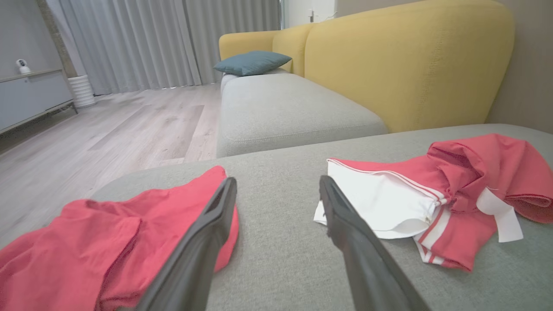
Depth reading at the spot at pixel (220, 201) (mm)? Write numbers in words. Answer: eighty-six millimetres
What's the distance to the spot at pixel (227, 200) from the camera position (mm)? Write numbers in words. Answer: eighty-eight millimetres
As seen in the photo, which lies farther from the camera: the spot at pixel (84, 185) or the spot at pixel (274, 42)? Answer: the spot at pixel (274, 42)
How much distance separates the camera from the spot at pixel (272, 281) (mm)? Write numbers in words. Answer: two hundred five millimetres
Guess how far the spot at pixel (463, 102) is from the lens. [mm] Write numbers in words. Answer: six hundred thirteen millimetres
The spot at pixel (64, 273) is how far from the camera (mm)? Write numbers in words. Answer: one hundred eighty-two millimetres
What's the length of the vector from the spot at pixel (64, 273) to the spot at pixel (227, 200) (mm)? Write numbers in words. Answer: two hundred fifteen millimetres
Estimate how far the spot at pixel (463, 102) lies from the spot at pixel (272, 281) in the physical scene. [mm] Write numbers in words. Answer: seven hundred sixty millimetres
